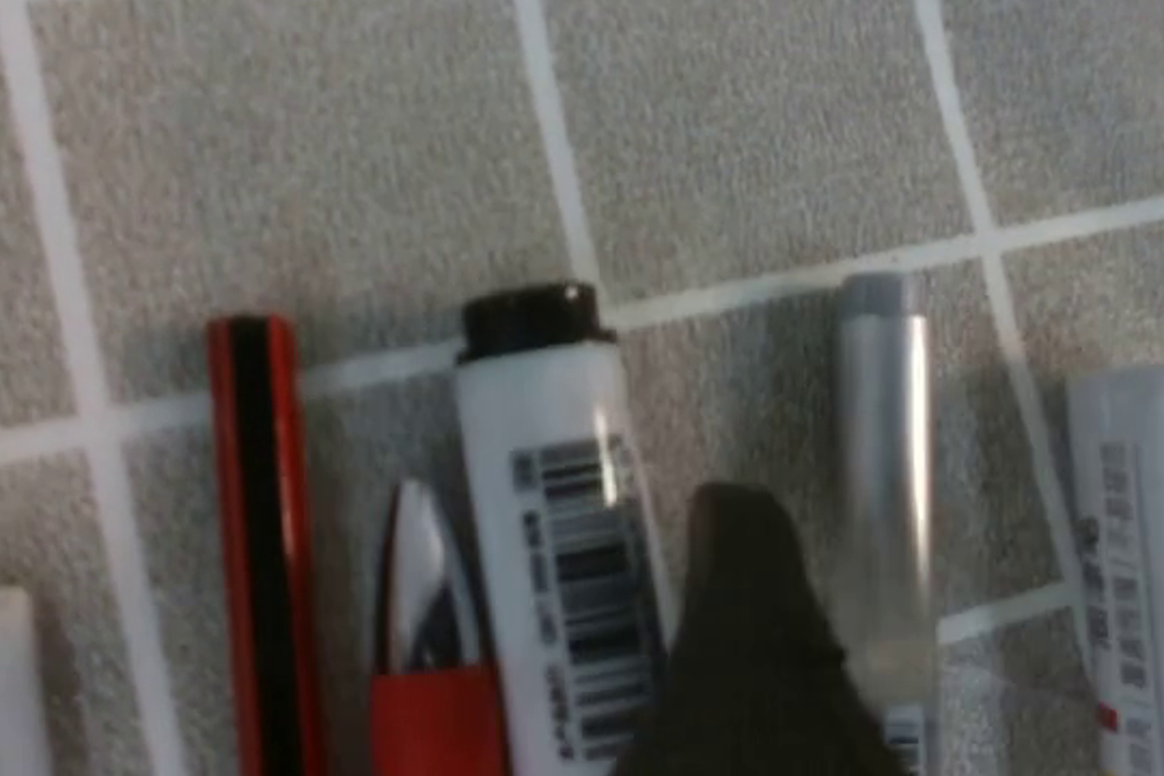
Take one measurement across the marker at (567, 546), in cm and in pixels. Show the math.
True size ≈ 1.7 cm
Opposite edges: (482, 559), (657, 533)
Apparent size = √((657 − 482)² + (559 − 533)²) = 177 px
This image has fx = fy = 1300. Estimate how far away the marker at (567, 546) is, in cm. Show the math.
Depth = focal length × true size / apparent size = 1300 × 1.7 / 177 = 12.5 cm
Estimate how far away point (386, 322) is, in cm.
12.9
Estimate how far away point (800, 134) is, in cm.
14.5
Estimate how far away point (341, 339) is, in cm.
12.8
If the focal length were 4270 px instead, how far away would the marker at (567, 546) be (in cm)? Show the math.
Depth = focal length × true size / apparent size = 4270 × 1.7 / 177 = 41.0 cm
